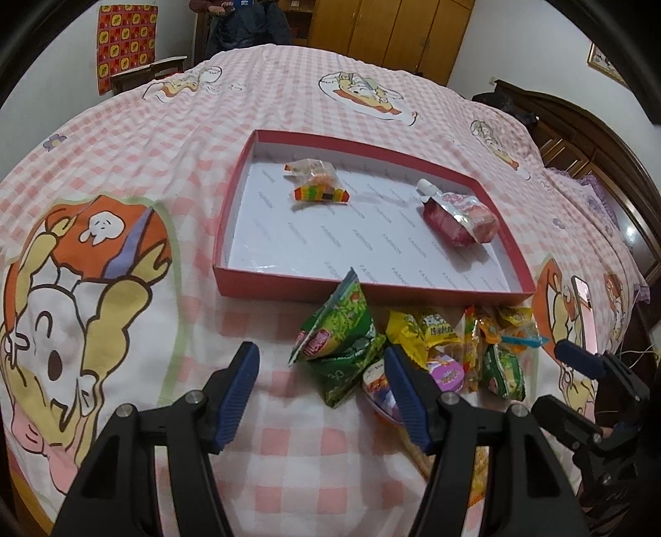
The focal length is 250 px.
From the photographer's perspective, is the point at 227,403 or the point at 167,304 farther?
the point at 167,304

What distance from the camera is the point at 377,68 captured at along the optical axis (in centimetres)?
68.3

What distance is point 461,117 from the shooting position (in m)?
0.674

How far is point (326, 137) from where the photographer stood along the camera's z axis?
9.01 inches

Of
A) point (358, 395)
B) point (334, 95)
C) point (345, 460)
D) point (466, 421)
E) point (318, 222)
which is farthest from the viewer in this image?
point (334, 95)

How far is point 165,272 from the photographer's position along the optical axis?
153 mm

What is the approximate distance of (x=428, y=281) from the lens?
19.5cm

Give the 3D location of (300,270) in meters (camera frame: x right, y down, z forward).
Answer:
(-0.014, -0.008, 0.174)

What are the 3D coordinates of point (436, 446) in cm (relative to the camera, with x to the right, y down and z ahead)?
(3.5, 5.0, 5.9)

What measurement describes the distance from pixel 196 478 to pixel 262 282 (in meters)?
0.106

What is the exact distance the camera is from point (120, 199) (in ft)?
0.569

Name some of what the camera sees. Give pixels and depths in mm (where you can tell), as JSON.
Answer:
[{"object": "phone", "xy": [584, 305]}, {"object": "rainbow candy pack", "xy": [320, 193], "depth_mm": 207}, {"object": "pink pouch", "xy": [459, 215], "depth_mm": 201}, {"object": "shallow red box", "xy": [288, 285], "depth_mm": 139}]

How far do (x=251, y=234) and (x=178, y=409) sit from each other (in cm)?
13.9

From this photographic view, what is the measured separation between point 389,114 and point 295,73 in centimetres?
29.1

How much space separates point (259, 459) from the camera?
112 mm

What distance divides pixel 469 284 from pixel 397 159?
0.156 meters

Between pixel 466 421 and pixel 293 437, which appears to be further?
pixel 293 437

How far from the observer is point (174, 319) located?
0.467ft
